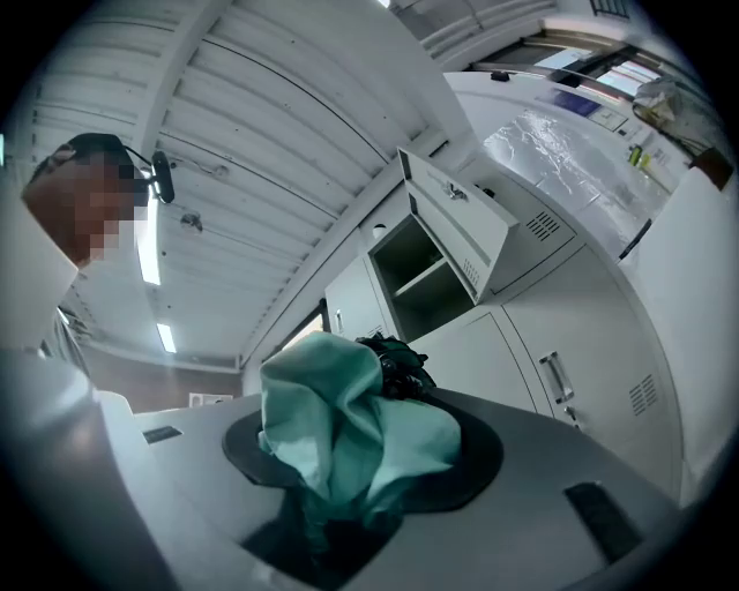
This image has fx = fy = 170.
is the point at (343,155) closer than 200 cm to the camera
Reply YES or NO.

YES.

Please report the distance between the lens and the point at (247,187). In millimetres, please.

1197 mm.

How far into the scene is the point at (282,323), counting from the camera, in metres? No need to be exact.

2.56 m.

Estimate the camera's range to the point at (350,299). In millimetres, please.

749 mm.

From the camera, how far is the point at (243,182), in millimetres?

1149 mm.

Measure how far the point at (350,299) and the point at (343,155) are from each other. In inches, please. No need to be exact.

52 in.

